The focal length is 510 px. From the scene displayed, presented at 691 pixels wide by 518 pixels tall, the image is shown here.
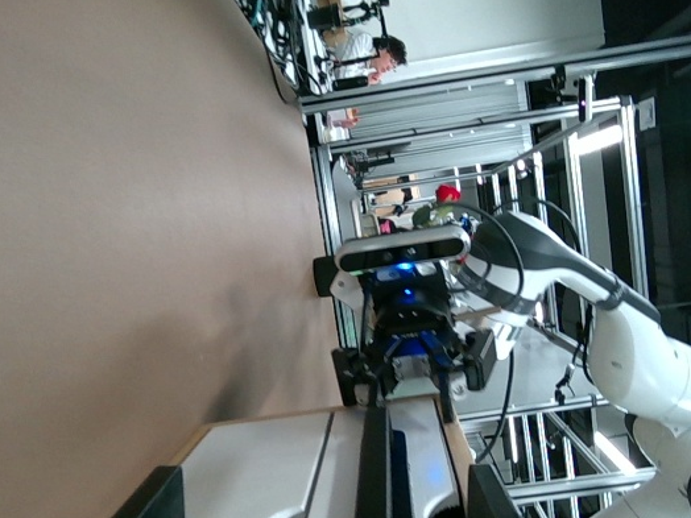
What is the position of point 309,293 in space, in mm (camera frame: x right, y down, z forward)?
(-77, 74, 1097)

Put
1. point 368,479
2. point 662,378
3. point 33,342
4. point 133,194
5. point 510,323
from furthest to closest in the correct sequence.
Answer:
1. point 662,378
2. point 510,323
3. point 133,194
4. point 33,342
5. point 368,479

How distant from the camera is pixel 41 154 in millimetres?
283

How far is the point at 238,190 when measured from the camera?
0.668 m

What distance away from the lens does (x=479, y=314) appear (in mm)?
547

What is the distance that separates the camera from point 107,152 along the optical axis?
35.3 cm

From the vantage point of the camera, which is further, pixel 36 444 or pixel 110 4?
pixel 110 4

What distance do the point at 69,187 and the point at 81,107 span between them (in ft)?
0.202

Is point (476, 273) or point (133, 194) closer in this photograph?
point (133, 194)

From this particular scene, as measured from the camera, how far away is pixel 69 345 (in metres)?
0.277

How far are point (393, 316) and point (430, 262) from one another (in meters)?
0.054

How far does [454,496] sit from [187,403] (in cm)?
23.8

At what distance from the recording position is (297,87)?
4.457ft

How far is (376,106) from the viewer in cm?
138.9

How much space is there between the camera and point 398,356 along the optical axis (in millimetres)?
395

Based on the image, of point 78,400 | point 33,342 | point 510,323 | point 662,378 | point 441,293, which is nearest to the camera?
point 33,342

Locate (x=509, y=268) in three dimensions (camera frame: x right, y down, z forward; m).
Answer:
(0.174, 0.010, 0.538)

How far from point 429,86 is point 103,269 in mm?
1181

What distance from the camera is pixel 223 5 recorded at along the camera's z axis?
29.38 inches

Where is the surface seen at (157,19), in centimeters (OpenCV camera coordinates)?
(-17.3, -22.0, 48.3)

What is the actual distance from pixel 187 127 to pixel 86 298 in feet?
0.880

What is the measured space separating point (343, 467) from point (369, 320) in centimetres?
12.5
